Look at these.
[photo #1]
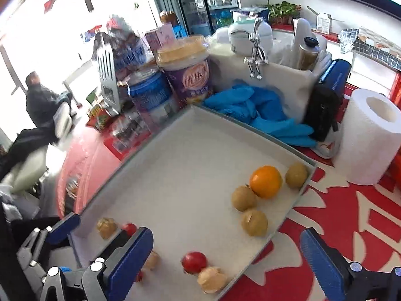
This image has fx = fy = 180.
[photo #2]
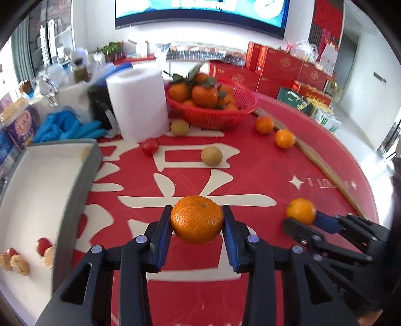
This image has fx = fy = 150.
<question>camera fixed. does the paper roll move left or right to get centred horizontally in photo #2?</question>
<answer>right</answer>
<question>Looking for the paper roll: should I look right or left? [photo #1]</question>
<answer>right</answer>
